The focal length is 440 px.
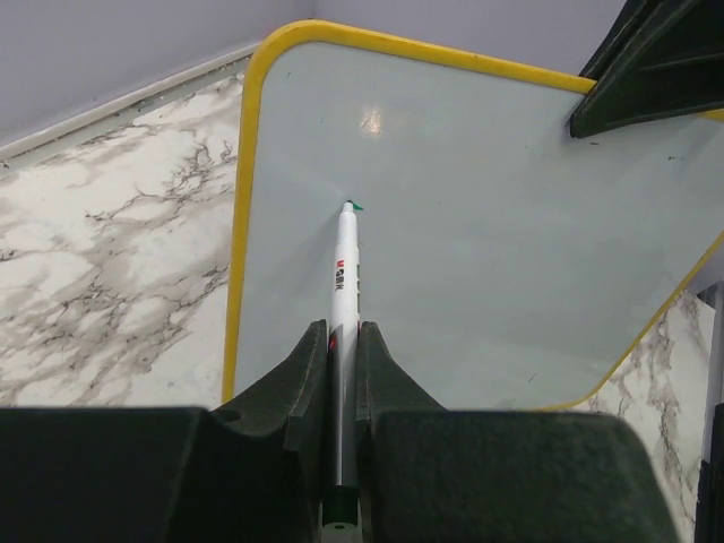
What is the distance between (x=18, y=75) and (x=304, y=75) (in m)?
0.40

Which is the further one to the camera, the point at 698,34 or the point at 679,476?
the point at 679,476

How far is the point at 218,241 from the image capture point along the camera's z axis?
0.43m

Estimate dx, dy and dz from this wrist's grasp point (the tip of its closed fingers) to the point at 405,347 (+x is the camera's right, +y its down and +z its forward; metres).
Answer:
(0.032, 0.027, 0.136)

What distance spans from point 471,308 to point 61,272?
1.095 feet

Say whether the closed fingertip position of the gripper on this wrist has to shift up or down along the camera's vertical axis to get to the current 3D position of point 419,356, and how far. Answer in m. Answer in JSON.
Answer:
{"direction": "down", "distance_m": 0.034}

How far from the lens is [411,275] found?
0.25m

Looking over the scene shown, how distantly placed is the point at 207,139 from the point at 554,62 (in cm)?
45.4

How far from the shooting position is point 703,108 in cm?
21.1

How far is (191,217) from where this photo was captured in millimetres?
436

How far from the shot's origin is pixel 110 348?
0.35 m

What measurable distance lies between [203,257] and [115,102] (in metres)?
0.23

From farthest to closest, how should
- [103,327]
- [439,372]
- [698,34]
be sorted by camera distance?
[103,327], [439,372], [698,34]

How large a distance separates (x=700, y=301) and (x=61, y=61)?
32.41 inches

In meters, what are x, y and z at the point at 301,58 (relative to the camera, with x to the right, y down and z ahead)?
(-0.023, -0.079, 0.159)

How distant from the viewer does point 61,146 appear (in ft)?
1.43

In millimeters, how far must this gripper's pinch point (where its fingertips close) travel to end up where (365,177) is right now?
81

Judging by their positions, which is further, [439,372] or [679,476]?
[679,476]

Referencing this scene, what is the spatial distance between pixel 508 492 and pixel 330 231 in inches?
7.28

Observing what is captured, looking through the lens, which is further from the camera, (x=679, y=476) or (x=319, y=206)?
(x=679, y=476)

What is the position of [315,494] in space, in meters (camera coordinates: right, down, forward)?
(-0.009, 0.038, 0.077)

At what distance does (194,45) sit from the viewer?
0.56m

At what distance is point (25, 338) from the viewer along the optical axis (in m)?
0.33

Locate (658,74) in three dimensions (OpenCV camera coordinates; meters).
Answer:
(0.136, -0.094, 0.203)

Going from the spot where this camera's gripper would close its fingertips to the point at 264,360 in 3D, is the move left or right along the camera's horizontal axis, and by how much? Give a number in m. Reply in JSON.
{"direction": "left", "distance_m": 0.050}

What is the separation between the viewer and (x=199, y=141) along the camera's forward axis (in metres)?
0.49

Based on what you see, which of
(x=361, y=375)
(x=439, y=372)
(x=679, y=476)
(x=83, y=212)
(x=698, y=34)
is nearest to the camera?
(x=361, y=375)
